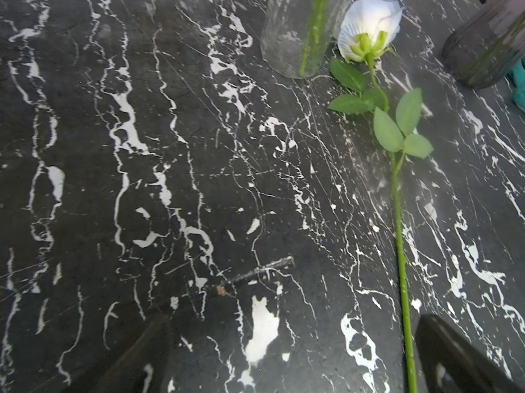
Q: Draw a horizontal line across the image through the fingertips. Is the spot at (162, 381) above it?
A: no
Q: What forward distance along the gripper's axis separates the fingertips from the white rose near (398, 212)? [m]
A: around 0.167 meters
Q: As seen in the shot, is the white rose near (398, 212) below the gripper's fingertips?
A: no
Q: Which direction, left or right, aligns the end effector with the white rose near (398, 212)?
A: right
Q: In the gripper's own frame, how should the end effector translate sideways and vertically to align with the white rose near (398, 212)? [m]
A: right 0.107 meters / down 0.063 meters
